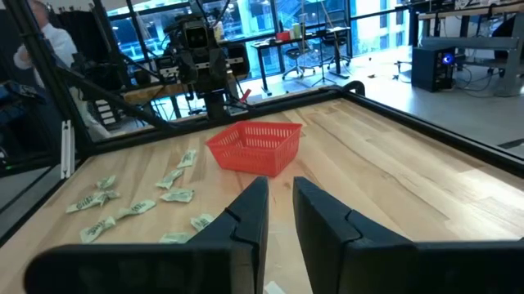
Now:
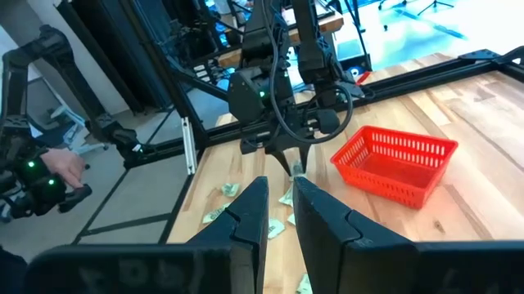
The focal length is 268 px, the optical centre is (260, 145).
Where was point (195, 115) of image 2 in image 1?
[80, 120]
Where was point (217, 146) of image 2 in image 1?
[103, 154]
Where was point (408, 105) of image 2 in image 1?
[281, 118]
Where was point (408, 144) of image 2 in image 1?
[271, 133]
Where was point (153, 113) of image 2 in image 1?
hidden
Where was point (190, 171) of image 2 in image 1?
[64, 175]
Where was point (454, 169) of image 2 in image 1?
[305, 151]
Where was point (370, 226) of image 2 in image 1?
on the gripper
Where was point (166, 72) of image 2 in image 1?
[50, 68]
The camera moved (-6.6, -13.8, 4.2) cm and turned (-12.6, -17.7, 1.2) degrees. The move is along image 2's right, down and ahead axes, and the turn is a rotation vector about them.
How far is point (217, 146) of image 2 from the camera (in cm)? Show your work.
In image 1: (103, 154)
Lens distortion: small
Without the rotation = (103, 154) rotated by (12.6, 17.7, -1.2) degrees = (198, 99)
Disparity in y = 99 - 146 = -47 px
Pixels from centre = 99 - 145 = -46 px
Depth = (focal length * move down - pixels from centre * move ahead) / disparity = (268 * (-13.8) - (-46) * 4.2) / (-47) = (-3698.4 - (-193.2)) / (-47) = -3505.2 / (-47) = 74.6 cm
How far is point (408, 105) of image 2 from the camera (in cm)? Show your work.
In image 1: (281, 118)
Lens distortion: small
Without the rotation = (281, 118) rotated by (12.6, 17.7, -1.2) degrees = (372, 49)
Disparity in y = 49 - 105 = -56 px
Pixels from centre = 49 - 145 = -96 px
Depth = (focal length * move down - pixels from centre * move ahead) / disparity = (268 * (-13.8) - (-96) * 4.2) / (-56) = (-3698.4 - (-403.2)) / (-56) = -3295.2 / (-56) = 58.8 cm
